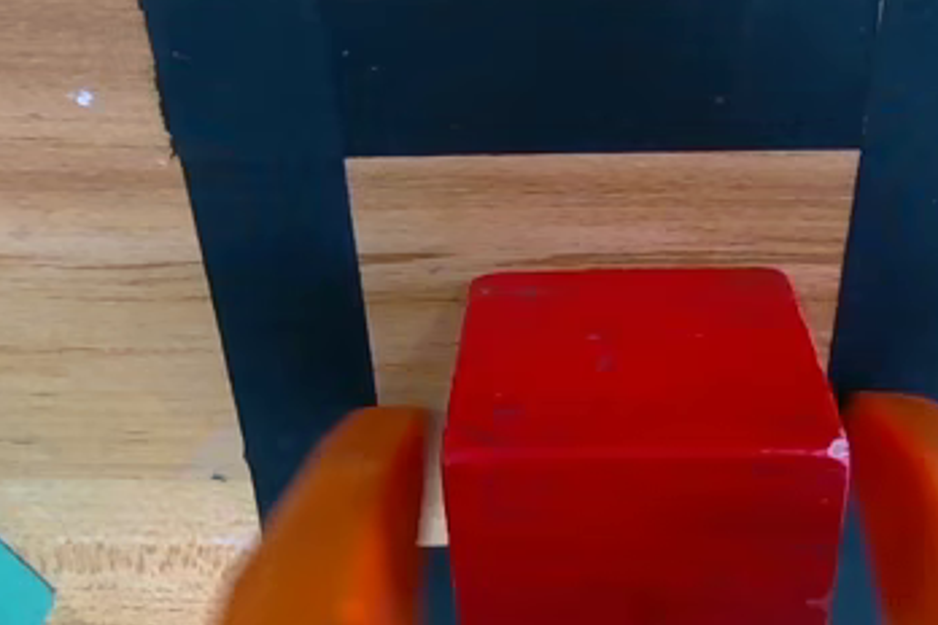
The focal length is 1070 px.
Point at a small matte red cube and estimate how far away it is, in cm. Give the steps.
Location: (642, 480)
Opposite edges: (446, 492), (847, 492)
Apparent span = 847 − 446 = 401 px
True span ≈ 3.9 cm
Distance = focal length × true span / apparent span = 1070 × 3.9 / 401 = 10.4 cm
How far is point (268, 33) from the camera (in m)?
0.120
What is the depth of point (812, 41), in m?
0.121
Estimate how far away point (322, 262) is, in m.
0.136
